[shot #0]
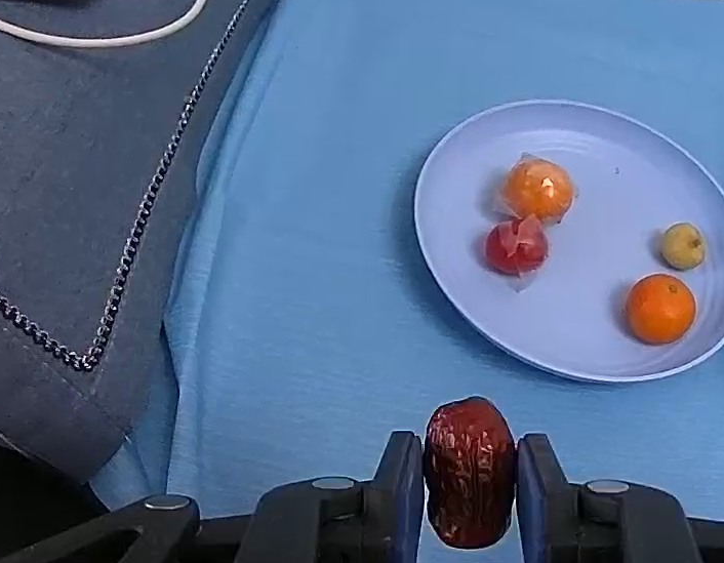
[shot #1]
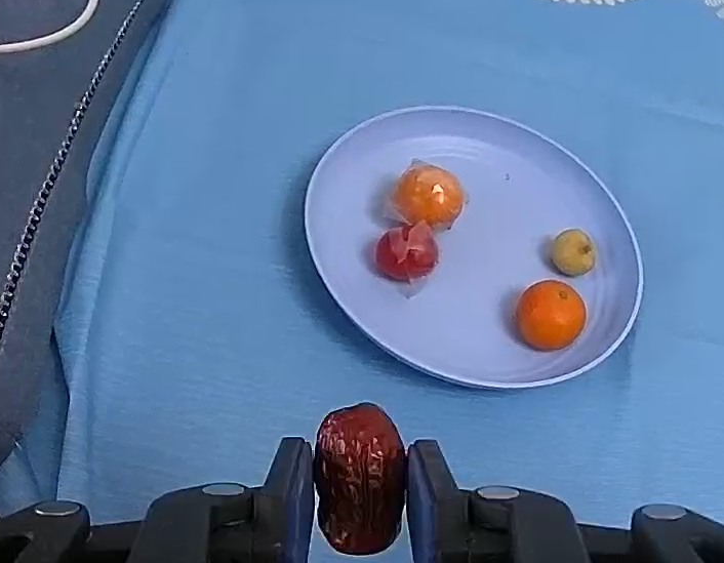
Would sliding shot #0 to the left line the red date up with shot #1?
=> yes
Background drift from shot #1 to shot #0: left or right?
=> right
